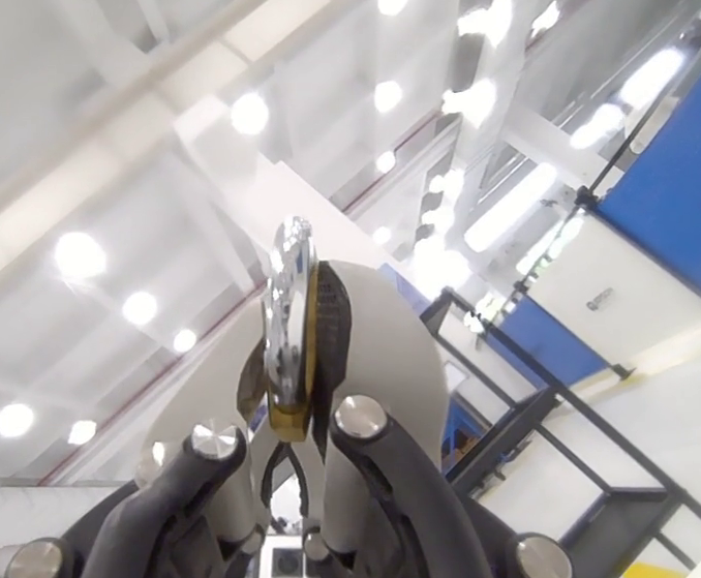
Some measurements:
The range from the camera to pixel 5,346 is 3.72 metres.
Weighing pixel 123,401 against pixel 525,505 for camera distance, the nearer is pixel 525,505.
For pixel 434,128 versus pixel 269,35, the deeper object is pixel 434,128.
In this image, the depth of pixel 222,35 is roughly 3.50 metres.
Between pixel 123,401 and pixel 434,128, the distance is 4.57 metres.
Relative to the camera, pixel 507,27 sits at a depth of 4.75 metres.
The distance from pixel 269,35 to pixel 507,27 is 2.45 metres.
